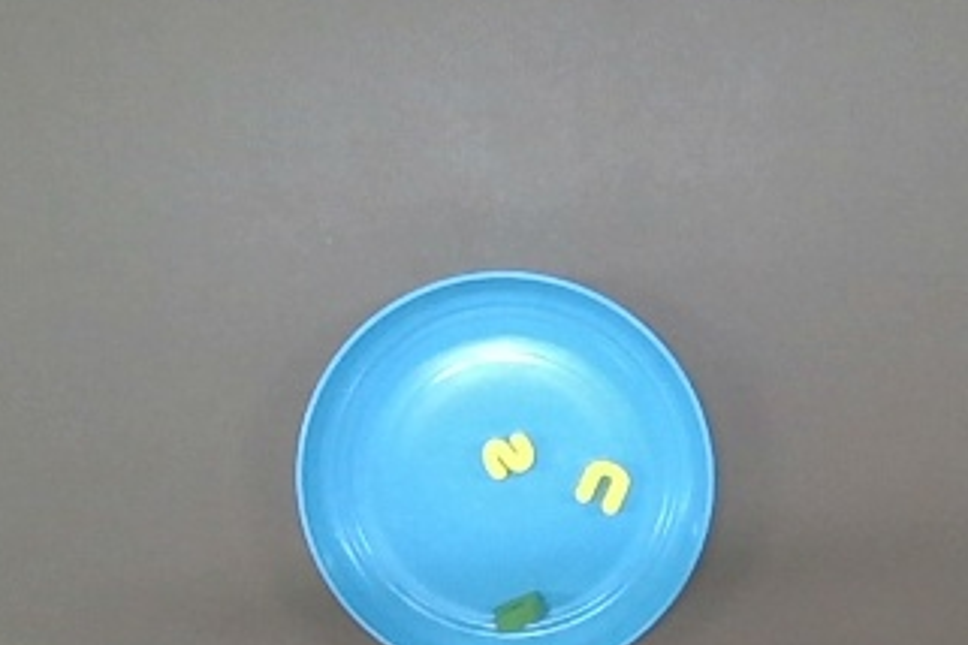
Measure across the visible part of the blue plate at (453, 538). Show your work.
Physical size ≈ 19.6 cm
Edges: (300, 477), (713, 477)
Size in pixels = 713 - 300 = 413 px
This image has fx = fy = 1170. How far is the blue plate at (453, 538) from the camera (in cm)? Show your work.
Distance from the camera = focal length × physical size / size in pixels = 1170 × 19.6 / 413 = 55.5 cm
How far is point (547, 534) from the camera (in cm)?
57.5
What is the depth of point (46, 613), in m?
0.584
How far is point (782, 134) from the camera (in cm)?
55.5
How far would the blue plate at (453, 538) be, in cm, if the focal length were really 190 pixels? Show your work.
Distance from the camera = focal length × physical size / size in pixels = 190 × 19.6 / 413 = 9.0 cm
